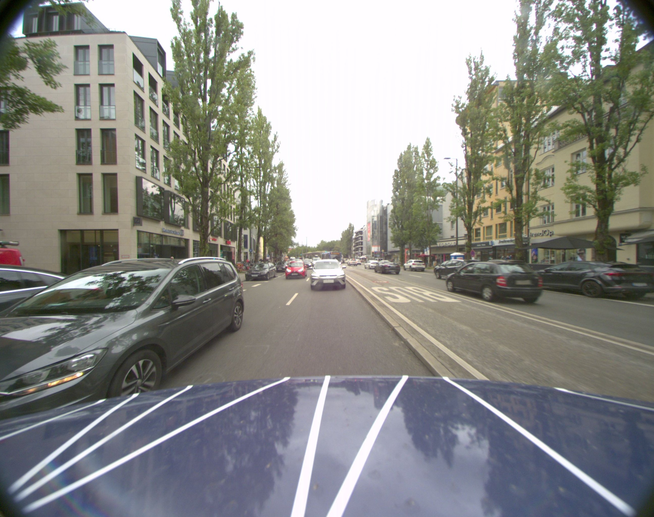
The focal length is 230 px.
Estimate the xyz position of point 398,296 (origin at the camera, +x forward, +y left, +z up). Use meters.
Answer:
(9.18, -2.80, -1.43)

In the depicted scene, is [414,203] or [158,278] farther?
[414,203]

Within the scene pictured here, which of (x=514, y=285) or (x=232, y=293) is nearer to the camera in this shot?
(x=232, y=293)

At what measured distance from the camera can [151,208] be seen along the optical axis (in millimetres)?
32887

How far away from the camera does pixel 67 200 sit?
17.7 m

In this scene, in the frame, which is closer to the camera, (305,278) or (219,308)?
(219,308)

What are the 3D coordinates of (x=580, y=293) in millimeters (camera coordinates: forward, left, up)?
(9812, -10797, -1375)

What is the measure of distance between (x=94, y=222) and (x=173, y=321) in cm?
2207

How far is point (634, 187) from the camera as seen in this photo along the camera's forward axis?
13297 mm

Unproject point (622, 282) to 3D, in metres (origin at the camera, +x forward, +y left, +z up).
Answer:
(8.69, -11.12, -0.82)

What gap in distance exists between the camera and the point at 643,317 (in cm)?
664

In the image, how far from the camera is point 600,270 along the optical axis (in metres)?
9.26

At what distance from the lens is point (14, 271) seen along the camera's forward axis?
7.75 m

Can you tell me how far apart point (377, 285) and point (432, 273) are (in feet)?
54.0

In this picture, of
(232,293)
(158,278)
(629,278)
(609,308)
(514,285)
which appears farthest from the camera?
(629,278)

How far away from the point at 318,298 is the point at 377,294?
2.53 metres

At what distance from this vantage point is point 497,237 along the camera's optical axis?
101 feet

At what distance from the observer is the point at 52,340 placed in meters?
2.13

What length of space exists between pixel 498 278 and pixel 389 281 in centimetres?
769

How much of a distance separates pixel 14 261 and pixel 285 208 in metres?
27.9

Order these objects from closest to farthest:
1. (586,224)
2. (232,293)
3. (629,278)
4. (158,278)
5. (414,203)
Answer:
(158,278) < (232,293) < (629,278) < (586,224) < (414,203)

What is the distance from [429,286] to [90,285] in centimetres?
1396

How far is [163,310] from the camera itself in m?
2.96
